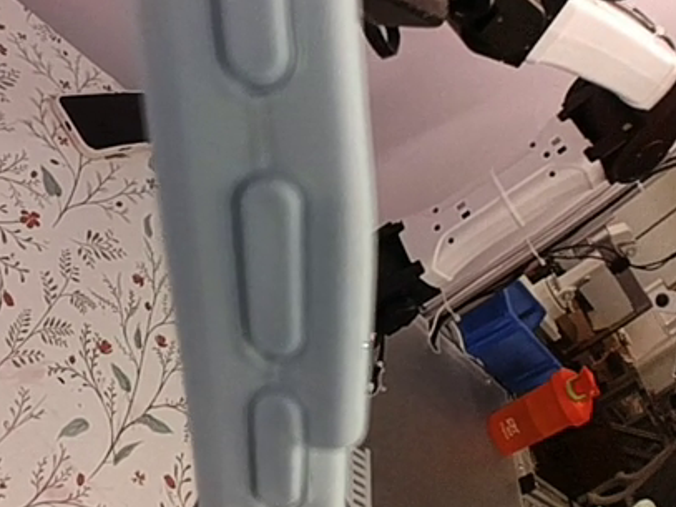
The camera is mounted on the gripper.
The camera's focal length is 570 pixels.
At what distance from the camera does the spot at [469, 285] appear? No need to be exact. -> about 0.85 m
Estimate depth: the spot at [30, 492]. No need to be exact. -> about 0.28 m
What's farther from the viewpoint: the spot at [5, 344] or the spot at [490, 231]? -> the spot at [490, 231]
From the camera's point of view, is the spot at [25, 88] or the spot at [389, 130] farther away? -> the spot at [389, 130]
